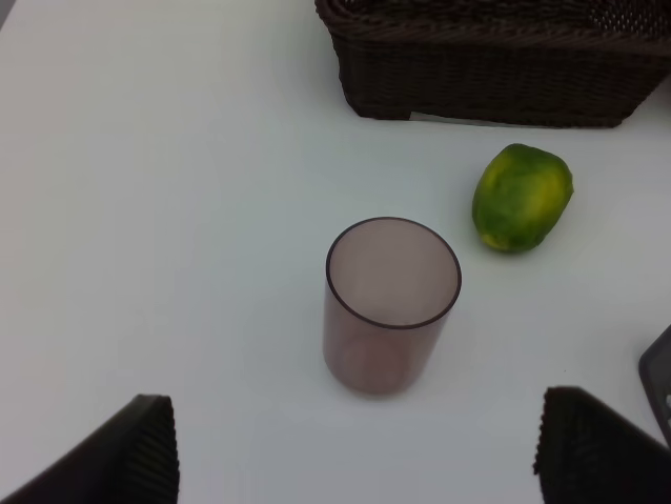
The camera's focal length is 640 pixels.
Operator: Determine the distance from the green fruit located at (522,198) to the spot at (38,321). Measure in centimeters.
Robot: 32 centimeters
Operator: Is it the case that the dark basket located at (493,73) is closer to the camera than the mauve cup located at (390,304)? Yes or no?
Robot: no
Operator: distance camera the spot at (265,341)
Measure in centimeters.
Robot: 41 centimeters
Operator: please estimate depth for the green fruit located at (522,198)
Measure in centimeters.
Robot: 43 centimeters
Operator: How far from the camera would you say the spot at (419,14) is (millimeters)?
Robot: 574 millimeters
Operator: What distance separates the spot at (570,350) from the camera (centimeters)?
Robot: 42 centimeters
